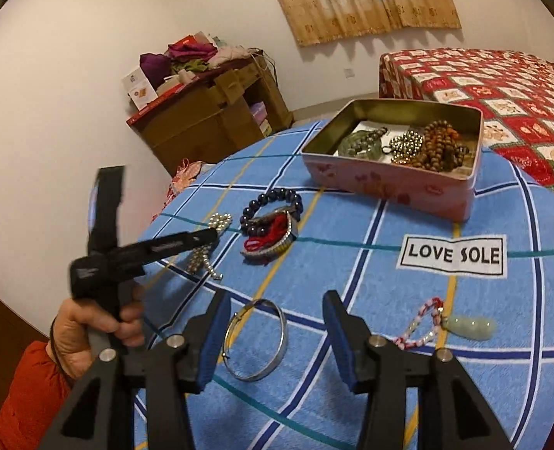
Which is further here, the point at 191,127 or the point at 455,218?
the point at 191,127

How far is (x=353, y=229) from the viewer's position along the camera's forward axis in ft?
0.72

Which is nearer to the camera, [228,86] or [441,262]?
[441,262]

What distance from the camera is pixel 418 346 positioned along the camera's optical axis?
0.12 meters

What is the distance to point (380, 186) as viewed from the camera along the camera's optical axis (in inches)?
8.52

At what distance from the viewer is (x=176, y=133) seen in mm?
1203

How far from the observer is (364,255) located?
193mm

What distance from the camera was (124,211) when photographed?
3.686 ft

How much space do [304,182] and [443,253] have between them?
0.639 ft

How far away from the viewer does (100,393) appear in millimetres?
43

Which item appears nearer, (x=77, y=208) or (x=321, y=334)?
(x=321, y=334)

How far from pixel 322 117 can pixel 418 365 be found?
7.350ft

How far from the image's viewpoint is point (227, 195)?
1.178 feet

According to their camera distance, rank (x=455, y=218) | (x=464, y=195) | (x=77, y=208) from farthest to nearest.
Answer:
1. (x=77, y=208)
2. (x=455, y=218)
3. (x=464, y=195)

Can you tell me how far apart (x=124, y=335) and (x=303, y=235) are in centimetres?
20.1

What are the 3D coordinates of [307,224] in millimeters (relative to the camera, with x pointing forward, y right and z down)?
(251, 33, -1)

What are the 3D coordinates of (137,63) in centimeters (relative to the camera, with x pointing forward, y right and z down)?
(114.9, -95.1, -113.7)

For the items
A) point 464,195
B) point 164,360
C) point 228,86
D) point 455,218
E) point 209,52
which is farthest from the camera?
point 209,52

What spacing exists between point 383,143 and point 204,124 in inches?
42.78

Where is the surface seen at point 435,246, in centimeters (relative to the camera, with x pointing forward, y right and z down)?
(16.4, 13.1, 1.6)

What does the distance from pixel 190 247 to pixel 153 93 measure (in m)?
1.34

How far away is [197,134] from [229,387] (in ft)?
4.20

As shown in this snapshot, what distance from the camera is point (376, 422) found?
39mm
